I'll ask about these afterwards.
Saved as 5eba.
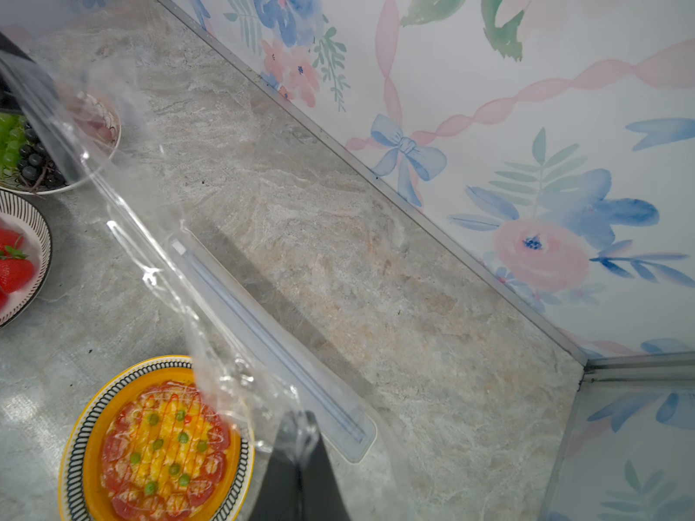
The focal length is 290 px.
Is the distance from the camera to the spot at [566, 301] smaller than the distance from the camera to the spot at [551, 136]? No.
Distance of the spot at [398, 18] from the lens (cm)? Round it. Approx. 41 cm.
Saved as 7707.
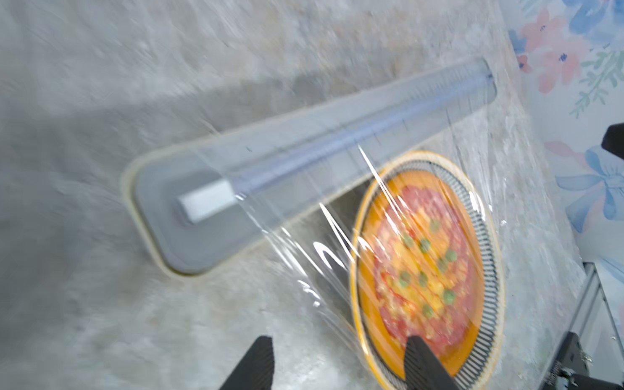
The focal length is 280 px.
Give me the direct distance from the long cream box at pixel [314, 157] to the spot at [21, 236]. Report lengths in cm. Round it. Approx. 14 cm.
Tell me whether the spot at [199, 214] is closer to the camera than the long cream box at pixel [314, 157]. Yes.
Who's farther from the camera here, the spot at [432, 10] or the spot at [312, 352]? The spot at [432, 10].
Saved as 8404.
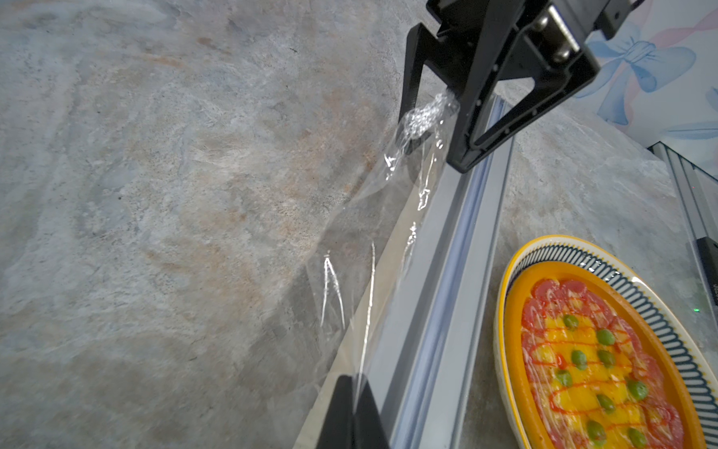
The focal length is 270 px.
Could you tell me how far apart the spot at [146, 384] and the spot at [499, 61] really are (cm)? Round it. Approx. 23 cm.
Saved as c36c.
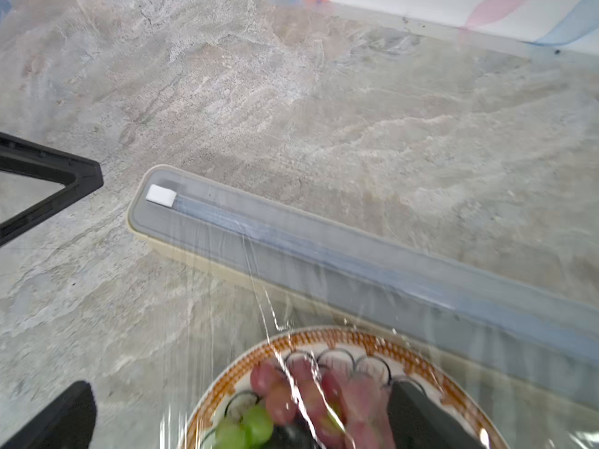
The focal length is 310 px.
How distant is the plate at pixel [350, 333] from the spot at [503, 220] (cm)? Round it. Approx. 17 cm.
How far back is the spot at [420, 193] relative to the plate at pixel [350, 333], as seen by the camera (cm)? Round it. Approx. 8 cm.
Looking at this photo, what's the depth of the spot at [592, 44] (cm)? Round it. Approx. 36 cm.
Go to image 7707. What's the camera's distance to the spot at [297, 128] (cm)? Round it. Approx. 16 cm.
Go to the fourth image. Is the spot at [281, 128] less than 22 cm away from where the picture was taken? No.
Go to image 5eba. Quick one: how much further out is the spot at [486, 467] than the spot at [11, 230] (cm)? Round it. Approx. 14 cm.
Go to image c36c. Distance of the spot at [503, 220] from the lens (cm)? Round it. Approx. 29 cm.
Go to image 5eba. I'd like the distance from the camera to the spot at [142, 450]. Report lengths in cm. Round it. Approx. 31 cm.
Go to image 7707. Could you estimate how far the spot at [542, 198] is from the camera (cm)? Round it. Approx. 46 cm.
